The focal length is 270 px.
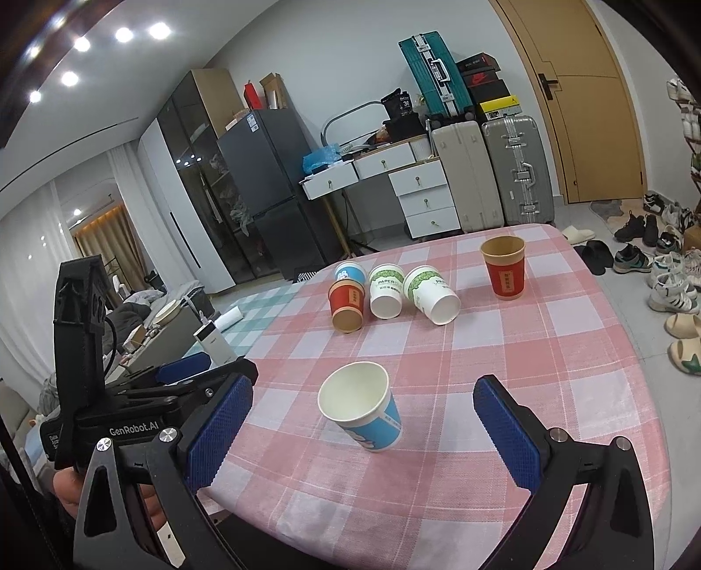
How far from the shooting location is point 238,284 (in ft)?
9.45

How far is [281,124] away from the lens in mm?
1749

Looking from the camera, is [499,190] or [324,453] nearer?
[324,453]

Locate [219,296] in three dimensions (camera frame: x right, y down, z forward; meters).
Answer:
(-1.759, -0.095, 3.001)

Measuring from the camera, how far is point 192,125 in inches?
70.80

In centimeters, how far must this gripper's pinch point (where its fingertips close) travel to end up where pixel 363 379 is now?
15.5

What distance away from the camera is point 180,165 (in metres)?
2.08

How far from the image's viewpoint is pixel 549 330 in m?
0.30

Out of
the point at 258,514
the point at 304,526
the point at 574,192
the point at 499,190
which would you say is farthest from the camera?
the point at 574,192

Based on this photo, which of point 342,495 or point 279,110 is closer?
point 342,495

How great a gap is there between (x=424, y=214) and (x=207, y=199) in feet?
6.91

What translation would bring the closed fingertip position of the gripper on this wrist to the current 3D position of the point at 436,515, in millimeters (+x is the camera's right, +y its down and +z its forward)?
(66, 152, 50)

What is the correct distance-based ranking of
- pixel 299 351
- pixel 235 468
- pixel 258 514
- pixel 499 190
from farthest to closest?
pixel 499 190 > pixel 299 351 > pixel 235 468 > pixel 258 514

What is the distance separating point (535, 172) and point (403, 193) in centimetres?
86.3

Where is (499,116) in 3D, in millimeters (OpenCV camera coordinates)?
(844, -1152, 1191)

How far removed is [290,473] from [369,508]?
115 millimetres

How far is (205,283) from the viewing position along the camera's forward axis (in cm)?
294.9

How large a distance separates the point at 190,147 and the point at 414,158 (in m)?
2.19

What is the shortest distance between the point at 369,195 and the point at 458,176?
919 mm

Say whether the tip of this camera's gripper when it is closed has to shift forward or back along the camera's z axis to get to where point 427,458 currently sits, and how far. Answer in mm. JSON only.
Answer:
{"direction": "forward", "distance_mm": 106}

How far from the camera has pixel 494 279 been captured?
380 millimetres

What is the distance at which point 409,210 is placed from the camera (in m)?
1.70

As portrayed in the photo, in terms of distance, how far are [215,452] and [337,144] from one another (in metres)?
2.31

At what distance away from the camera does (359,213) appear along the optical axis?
7.559 feet

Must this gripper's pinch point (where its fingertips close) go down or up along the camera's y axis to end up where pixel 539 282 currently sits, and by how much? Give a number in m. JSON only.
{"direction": "up", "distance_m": 0.073}

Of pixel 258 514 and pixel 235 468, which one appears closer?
pixel 258 514

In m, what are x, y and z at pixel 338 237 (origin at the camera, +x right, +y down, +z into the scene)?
(-0.199, -0.572, 2.269)
